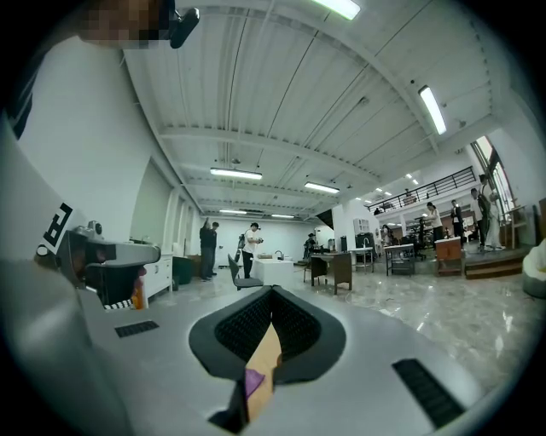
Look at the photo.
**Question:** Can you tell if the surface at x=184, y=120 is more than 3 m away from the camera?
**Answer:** no

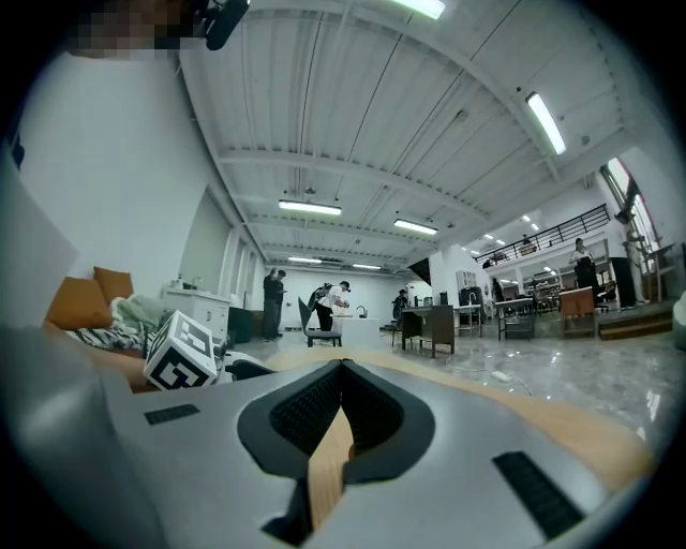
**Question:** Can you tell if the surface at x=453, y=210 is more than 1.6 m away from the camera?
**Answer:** yes

